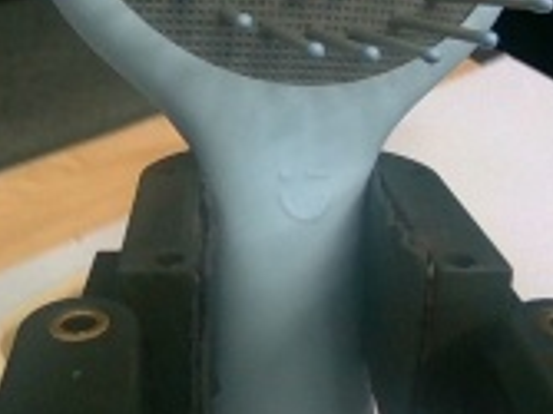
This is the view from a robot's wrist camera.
Depth check: is the spot at pixel (x=488, y=84) in front of the spot at pixel (x=87, y=356) from the camera's point of view?

Nope

What's the camera depth reading for the spot at pixel (x=21, y=11), in mm?

Approx. 1785 mm

Which is further into the scene, the spot at pixel (x=233, y=379) or the spot at pixel (x=4, y=1)?

The spot at pixel (x=4, y=1)

Report the depth value at the spot at pixel (x=359, y=67). Measure in mm.

Approx. 87 mm

From this vantage point, how far off is the spot at pixel (x=375, y=21), in mm?

Approx. 86 mm

Tell me the distance between the spot at pixel (x=21, y=11) and the spot at pixel (x=375, y=21). Measure in mm.

Approx. 1890 mm

Give an estimate of the distance between the spot at pixel (x=4, y=1) and the spot at pixel (x=359, y=67). Measure in mm.

Approx. 1942 mm

